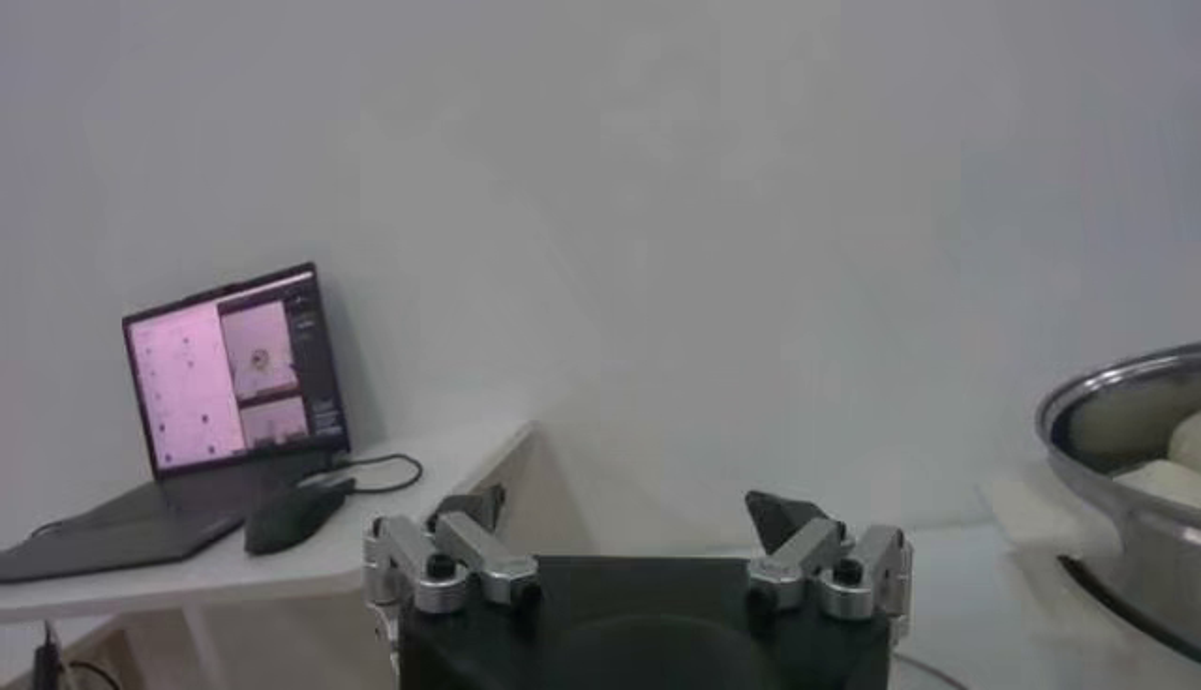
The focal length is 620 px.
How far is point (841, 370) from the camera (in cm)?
68.1
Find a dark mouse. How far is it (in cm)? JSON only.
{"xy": [289, 518], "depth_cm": 54.6}
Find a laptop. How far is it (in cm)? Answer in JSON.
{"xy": [231, 353], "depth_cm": 85.4}
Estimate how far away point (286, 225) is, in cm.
84.0
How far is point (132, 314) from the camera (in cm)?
94.0
